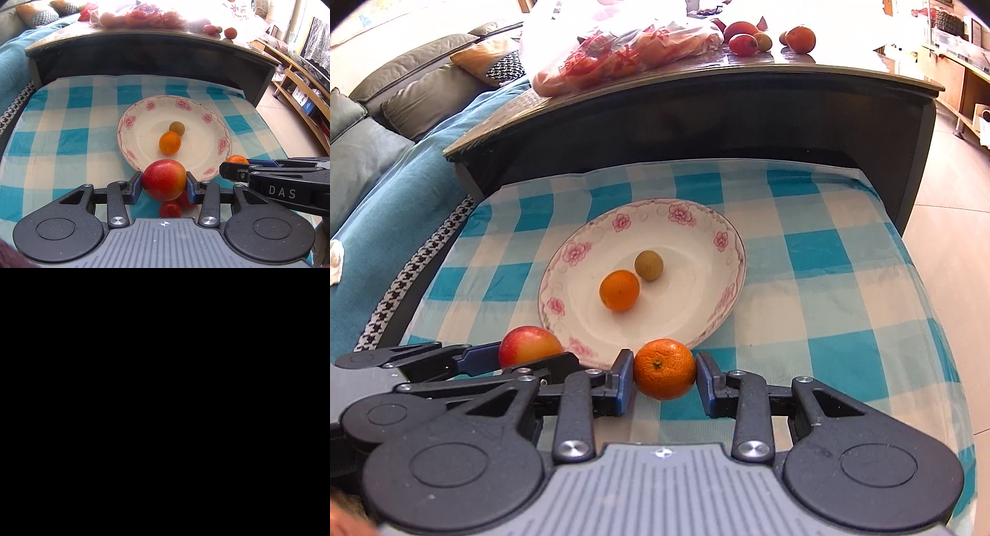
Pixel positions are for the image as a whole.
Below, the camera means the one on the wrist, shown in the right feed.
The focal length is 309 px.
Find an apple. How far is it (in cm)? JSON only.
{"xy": [530, 344], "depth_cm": 16.9}
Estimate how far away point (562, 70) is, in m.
0.258
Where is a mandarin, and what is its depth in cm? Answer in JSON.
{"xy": [664, 368], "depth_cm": 13.1}
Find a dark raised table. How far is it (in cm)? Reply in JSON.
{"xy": [701, 95], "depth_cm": 26.8}
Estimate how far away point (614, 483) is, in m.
0.047
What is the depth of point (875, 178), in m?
0.300
